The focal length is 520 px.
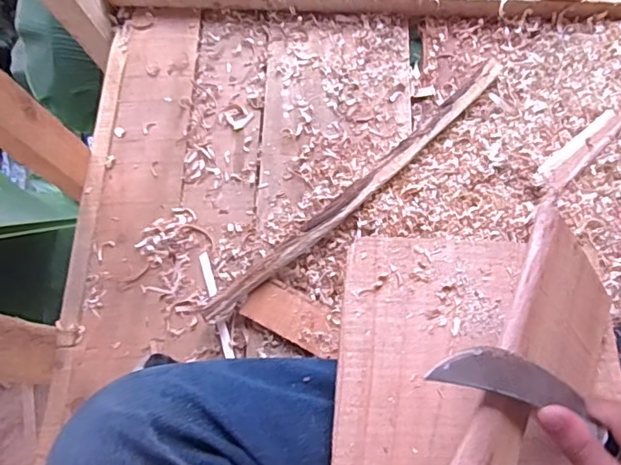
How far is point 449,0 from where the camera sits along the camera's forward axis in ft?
2.00

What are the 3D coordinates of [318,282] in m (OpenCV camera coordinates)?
(0.013, 0.051, 0.565)

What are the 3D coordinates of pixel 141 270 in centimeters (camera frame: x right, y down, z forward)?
(-17.3, 3.7, 58.9)

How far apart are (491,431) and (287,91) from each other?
473mm

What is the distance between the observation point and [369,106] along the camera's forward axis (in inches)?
24.22

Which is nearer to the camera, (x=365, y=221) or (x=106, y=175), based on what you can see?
(x=365, y=221)

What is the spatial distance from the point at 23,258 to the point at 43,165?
1.842 ft

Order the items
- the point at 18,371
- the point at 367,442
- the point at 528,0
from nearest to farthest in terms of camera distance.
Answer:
the point at 367,442 → the point at 18,371 → the point at 528,0

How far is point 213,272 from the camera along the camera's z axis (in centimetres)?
58.3

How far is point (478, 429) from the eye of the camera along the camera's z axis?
26.2cm

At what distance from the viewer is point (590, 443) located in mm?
258

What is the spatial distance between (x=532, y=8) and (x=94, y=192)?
1.844 feet

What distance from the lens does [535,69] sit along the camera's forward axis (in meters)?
0.60

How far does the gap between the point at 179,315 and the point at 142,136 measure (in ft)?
0.70

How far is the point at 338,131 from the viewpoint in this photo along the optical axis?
612 millimetres

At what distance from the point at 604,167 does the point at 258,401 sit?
0.45 m

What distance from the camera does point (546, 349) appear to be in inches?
11.52

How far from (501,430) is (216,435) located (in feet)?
0.56

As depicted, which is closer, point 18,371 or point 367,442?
point 367,442

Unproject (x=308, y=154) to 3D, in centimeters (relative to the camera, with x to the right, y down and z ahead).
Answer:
(0.1, -9.2, 60.6)

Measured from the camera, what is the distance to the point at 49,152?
56.1 centimetres

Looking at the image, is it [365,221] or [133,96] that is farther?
[133,96]

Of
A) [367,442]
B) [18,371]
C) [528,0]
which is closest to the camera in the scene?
[367,442]
